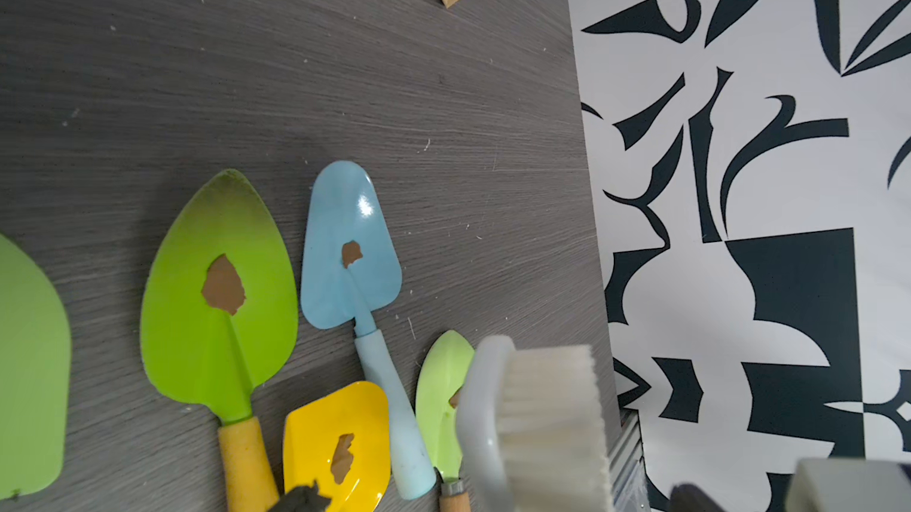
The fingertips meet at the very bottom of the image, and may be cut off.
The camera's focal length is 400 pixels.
The fingertips will meet the light blue trowel at x=348, y=217 after a gripper-frame move of 82 mm to the left, 13 mm up and 169 mm forward.
Distance from the fingertips to the green trowel at x=193, y=349: 159 mm.
Lining my fingers up with the soil at x=222, y=285 takes a sideways move of 126 mm to the left.
To be level with the yellow trowel at x=363, y=417, the gripper must still advance 118 mm.
